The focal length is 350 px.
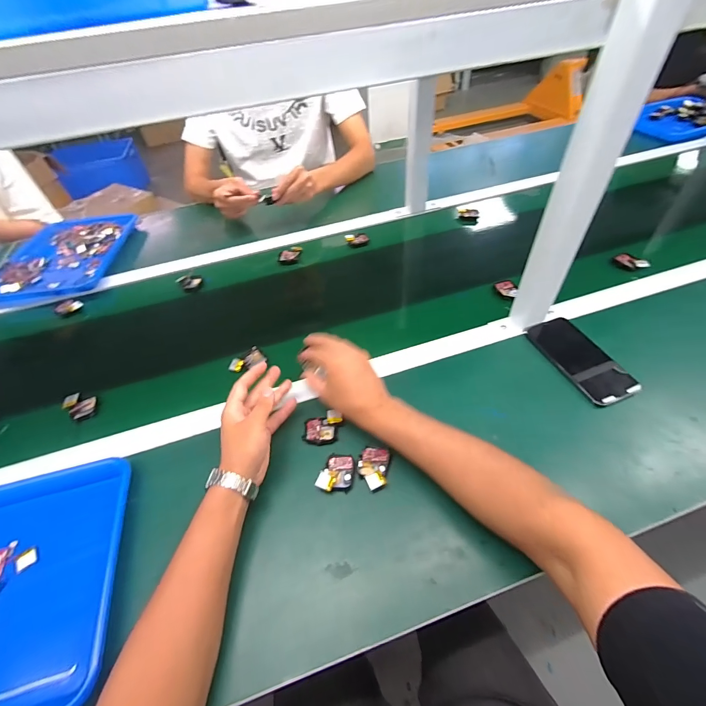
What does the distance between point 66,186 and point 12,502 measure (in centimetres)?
224.9

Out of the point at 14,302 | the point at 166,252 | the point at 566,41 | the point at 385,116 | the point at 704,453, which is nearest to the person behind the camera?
the point at 566,41

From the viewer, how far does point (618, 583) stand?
27.0 centimetres

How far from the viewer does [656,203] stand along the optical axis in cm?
119.3

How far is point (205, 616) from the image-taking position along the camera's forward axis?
0.331 metres

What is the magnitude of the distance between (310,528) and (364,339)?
2.944 ft

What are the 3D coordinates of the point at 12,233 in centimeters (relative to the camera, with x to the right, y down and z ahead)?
(-89.0, -31.3, 92.8)

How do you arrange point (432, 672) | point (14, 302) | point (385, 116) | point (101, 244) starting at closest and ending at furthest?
point (432, 672)
point (14, 302)
point (101, 244)
point (385, 116)

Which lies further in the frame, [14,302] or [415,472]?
[14,302]

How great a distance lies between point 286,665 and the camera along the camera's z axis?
0.333 m

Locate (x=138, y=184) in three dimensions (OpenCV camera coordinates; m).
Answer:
(-1.431, -1.124, 2.370)

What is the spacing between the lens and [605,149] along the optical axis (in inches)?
14.74

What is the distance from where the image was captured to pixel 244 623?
349 mm

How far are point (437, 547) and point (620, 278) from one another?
0.610 m

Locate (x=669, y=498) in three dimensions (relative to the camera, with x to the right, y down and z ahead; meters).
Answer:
(0.356, 0.164, 0.399)

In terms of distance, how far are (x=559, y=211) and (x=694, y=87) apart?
113.3 centimetres

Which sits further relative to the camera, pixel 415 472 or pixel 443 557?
pixel 415 472

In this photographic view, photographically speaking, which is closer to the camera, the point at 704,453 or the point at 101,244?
the point at 704,453

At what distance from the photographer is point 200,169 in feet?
3.168

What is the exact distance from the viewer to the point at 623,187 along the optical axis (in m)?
1.341

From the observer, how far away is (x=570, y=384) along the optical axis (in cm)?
51.1

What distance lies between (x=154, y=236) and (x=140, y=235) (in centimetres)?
3.3

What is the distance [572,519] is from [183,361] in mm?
1097
